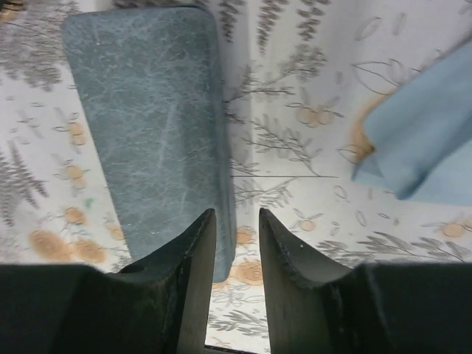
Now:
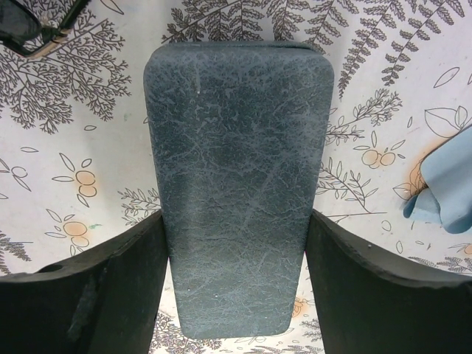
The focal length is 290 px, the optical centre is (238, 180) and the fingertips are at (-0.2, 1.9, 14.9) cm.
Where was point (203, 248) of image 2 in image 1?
[132, 184]
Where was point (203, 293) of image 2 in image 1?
[142, 229]
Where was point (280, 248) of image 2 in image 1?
[195, 188]
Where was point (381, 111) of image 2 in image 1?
[306, 67]
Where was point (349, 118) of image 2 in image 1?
[276, 75]
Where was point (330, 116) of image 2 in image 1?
[256, 72]
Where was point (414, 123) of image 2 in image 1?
[345, 79]
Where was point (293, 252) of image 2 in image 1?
[208, 194]
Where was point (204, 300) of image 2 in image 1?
[144, 236]
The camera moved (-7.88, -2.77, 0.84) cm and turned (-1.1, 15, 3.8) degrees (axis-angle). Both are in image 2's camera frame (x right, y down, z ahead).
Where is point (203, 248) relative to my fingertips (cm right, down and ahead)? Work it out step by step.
In image 1: (132, 184)
Lens distortion: small
With the camera's turn undone = (132, 184) rotated by (1.1, -15, -3.8) degrees = (35, 189)
Parallax in x = 35 - 203 = -168 px
Pixels from centre = 35 - 238 = -203 px
Depth = (focal length * move right - pixels from centre * move ahead) / parallax = (290 * (-7.88) - (-203) * 0.84) / (-168) = (-2285.2 - (-170.52)) / (-168) = -2114.68 / (-168) = 12.6 cm
Right of the camera = (x - centre x) * depth / focal length = (203 - 238) * 12.6 / 290 = -1.5 cm
Down from the camera = (y - centre y) * depth / focal length = (248 - 180) * 12.6 / 290 = 3.0 cm
Offset = (right, down, depth) - fingertips = (-1.5, 3.0, 12.6) - (-0.2, 1.9, 14.9) = (-1.3, 1.1, -2.3) cm
Between the fingers? maybe
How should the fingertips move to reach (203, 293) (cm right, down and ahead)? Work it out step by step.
In image 1: (142, 229)
Lens distortion: small
With the camera's turn undone = (142, 229) rotated by (1.1, -15, -3.8) degrees = (52, 239)
Parallax in x = 52 - 203 = -151 px
Pixels from centre = 52 - 238 = -186 px
Depth = (focal length * move right - pixels from centre * move ahead) / parallax = (290 * (-7.88) - (-186) * 0.84) / (-151) = (-2285.2 - (-156.24)) / (-151) = -2128.96 / (-151) = 14.1 cm
Right of the camera = (x - centre x) * depth / focal length = (203 - 238) * 14.1 / 290 = -1.7 cm
Down from the camera = (y - centre y) * depth / focal length = (293 - 180) * 14.1 / 290 = 5.5 cm
Offset = (right, down, depth) - fingertips = (-1.7, 5.5, 14.1) - (-0.2, 1.9, 14.9) = (-1.5, 3.6, -0.8) cm
Between the fingers? maybe
